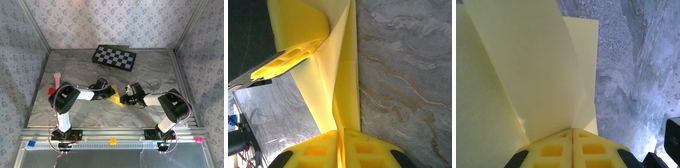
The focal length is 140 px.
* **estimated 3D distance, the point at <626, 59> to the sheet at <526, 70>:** 11.5 cm
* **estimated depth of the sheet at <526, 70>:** 6.0 cm
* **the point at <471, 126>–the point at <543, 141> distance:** 3.5 cm
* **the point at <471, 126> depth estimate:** 5.1 cm
